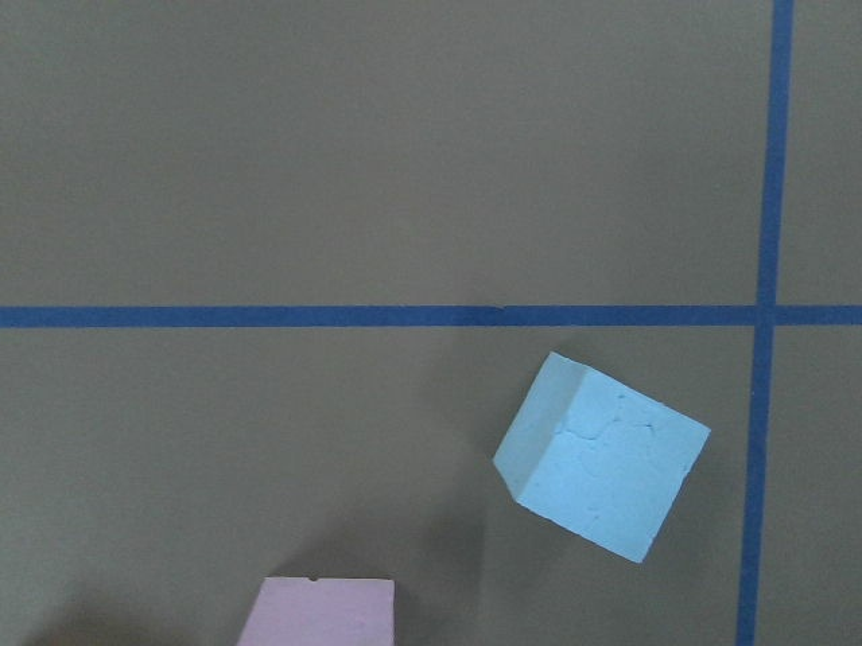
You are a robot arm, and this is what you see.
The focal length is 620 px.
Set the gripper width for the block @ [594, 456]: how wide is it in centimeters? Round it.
8 centimetres
